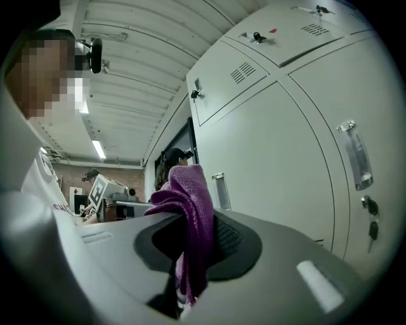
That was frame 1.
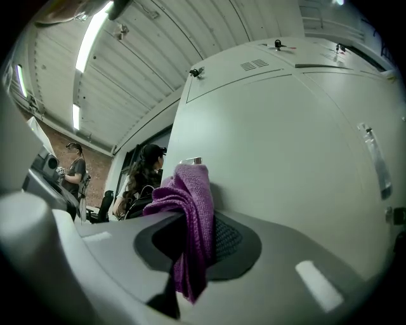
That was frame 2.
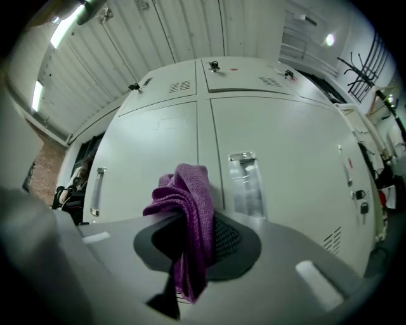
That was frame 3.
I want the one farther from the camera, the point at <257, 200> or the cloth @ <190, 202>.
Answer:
the point at <257, 200>
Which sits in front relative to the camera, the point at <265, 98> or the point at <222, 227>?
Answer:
the point at <222, 227>
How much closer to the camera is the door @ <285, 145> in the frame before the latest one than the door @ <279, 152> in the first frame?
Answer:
6.0 cm
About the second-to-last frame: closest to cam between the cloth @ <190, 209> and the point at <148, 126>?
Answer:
the cloth @ <190, 209>
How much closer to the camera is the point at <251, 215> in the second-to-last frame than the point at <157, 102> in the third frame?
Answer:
14.7 cm
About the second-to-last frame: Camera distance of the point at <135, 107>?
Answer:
177.6 cm
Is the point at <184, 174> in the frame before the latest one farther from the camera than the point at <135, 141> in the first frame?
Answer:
no
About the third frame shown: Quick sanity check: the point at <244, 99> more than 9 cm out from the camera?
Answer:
yes
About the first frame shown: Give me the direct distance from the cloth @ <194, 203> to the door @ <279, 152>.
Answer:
17.7 cm
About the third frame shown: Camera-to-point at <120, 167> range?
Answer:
16.0 cm
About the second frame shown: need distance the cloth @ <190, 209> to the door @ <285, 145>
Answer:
12.6 cm
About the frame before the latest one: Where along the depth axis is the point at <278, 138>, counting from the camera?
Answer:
9.8 cm
